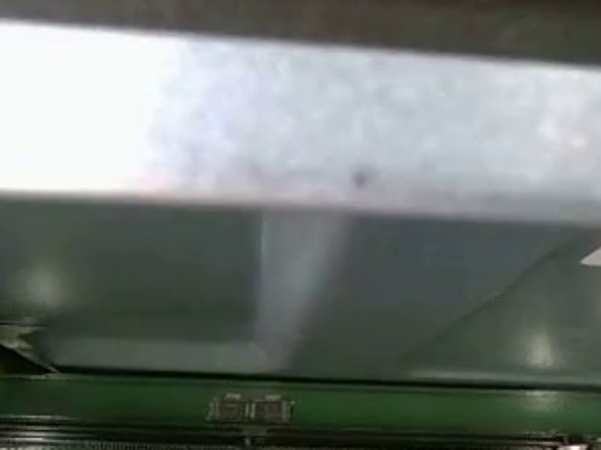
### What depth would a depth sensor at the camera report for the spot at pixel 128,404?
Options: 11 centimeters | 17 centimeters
17 centimeters

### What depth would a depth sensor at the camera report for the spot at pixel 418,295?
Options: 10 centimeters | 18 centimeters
10 centimeters

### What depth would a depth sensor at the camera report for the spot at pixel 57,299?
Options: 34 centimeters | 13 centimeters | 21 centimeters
13 centimeters

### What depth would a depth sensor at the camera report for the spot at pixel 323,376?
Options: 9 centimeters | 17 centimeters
17 centimeters

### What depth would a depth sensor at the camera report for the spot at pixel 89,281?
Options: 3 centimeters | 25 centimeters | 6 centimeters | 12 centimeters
12 centimeters

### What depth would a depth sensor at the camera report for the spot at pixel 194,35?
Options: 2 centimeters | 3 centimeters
3 centimeters

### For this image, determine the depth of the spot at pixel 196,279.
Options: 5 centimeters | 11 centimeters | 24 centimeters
11 centimeters

